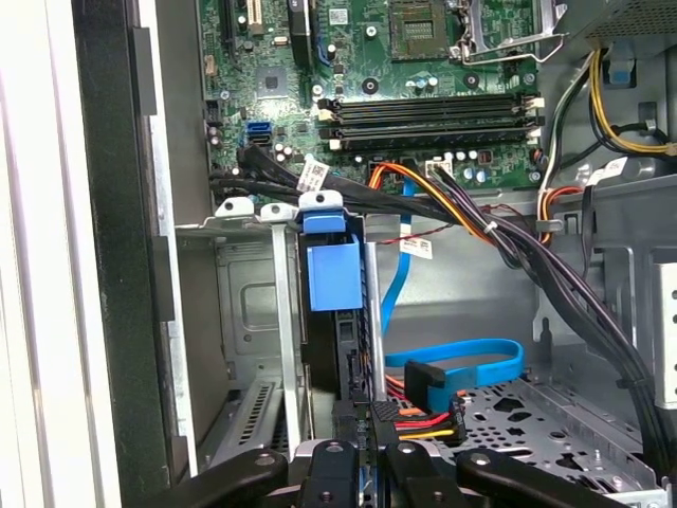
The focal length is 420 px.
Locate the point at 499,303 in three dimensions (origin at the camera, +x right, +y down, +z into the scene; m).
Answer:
(0.130, 0.035, 0.333)

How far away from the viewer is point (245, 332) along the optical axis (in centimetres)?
32.1

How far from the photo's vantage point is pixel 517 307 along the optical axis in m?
0.333

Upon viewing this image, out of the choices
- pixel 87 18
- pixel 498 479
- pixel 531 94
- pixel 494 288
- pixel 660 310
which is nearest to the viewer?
pixel 498 479

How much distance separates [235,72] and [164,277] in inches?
7.99

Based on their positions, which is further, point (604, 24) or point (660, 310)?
point (604, 24)

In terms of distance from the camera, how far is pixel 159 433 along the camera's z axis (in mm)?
152

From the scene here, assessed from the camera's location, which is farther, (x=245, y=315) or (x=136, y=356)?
(x=245, y=315)

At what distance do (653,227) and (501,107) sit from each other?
0.135 meters

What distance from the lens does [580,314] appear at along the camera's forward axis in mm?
209

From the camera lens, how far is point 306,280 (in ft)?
0.560

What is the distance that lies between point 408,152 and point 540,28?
5.01 inches

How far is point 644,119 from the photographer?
0.323 metres

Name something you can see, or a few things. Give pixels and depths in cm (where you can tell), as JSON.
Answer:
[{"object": "blue plastic block", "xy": [331, 275], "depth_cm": 16.8}, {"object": "blue ribbon cable", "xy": [489, 372]}, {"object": "disk", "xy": [347, 360], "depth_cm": 17.5}]

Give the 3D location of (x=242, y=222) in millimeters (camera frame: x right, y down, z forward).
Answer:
(-40, -15, 179)

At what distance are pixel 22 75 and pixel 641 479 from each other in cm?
46.3

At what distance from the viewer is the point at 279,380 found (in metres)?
0.315

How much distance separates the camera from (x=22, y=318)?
1.056 ft
